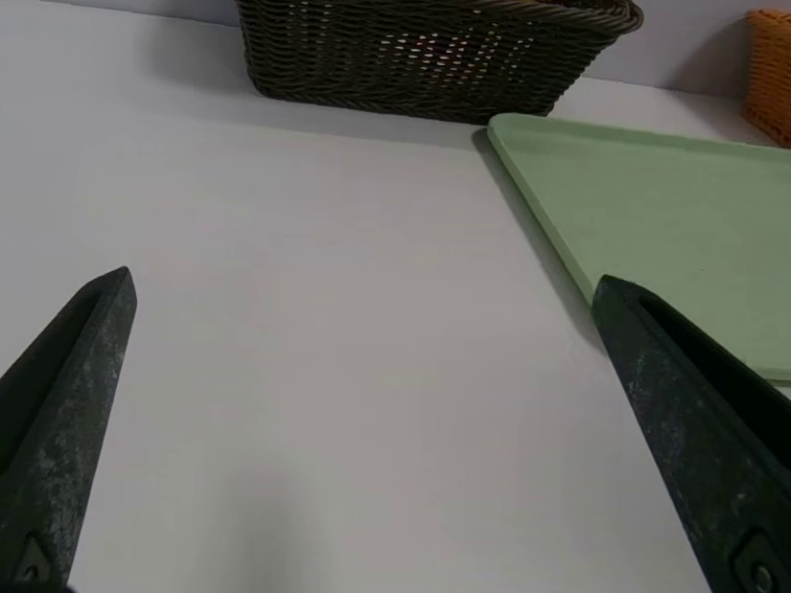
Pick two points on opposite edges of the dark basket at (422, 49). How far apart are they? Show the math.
Actual size ≈ 25.6 cm
Opposite edges: (243, 41), (615, 41)
Apparent size = 615 − 243 = 372 px
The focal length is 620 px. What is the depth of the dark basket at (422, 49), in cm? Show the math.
Depth = focal length × actual size / apparent size = 620 × 25.6 / 372 = 42.7 cm
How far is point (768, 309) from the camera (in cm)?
33.4
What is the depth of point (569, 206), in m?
0.39
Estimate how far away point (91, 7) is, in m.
0.56
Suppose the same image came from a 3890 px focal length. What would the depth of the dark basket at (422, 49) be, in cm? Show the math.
Depth = focal length × actual size / apparent size = 3890 × 25.6 / 372 = 267.7 cm
